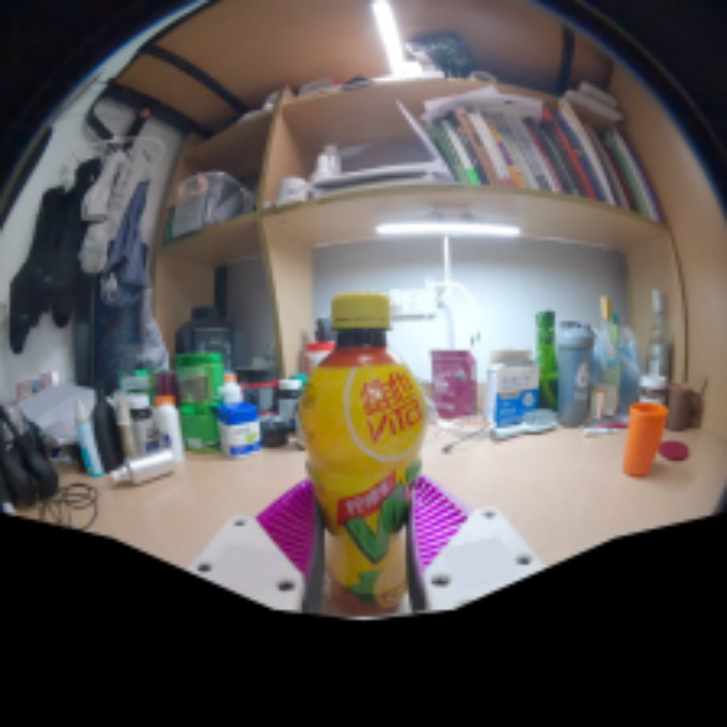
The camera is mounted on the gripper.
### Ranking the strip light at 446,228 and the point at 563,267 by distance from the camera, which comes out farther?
Farther: the point at 563,267

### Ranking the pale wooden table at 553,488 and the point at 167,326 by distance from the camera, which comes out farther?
The point at 167,326 lies farther out.

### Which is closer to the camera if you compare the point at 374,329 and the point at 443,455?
The point at 374,329 is closest.

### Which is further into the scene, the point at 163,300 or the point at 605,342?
the point at 163,300

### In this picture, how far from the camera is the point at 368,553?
Around 10.7 centimetres.

